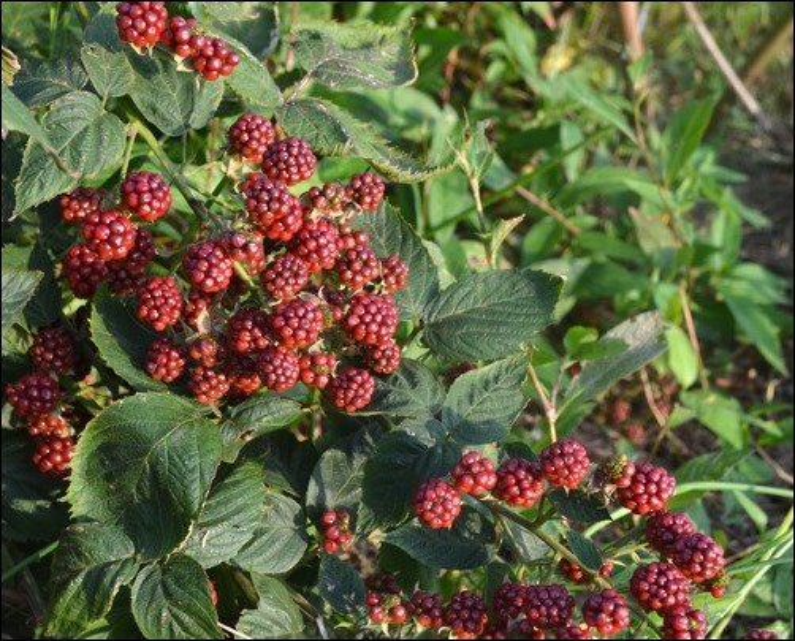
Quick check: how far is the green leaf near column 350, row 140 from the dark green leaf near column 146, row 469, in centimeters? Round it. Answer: 13 cm
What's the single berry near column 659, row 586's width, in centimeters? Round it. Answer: About 2 cm, judging by the image.
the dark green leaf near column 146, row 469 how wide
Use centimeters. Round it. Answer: I'd put it at 4 cm.
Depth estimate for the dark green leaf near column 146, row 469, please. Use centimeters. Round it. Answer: Close to 57 cm.
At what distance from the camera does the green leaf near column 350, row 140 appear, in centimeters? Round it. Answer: Maybe 61 cm.
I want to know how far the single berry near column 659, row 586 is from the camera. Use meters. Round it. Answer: Looks like 0.55 m.
